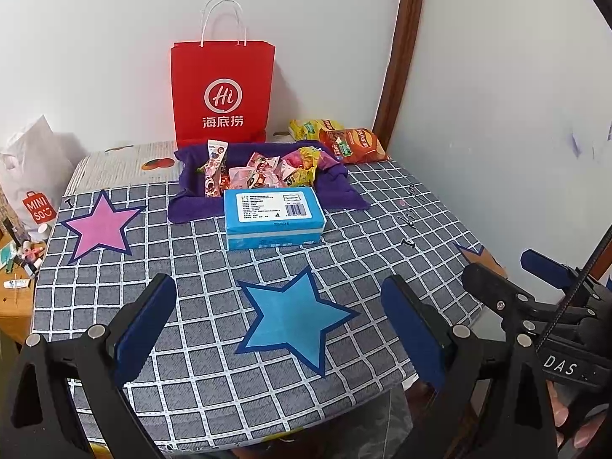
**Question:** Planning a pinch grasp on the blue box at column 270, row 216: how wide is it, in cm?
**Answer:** 9.8 centimeters.

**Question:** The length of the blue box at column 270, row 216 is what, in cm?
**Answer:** 15.5 centimeters.

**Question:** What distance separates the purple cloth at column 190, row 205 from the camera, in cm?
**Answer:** 43.6 centimeters.

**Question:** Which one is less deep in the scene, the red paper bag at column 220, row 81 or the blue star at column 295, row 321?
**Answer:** The blue star.

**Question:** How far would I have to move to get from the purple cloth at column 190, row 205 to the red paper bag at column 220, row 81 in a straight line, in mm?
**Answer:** 276 millimeters.

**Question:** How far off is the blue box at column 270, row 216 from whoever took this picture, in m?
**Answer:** 0.395 meters.

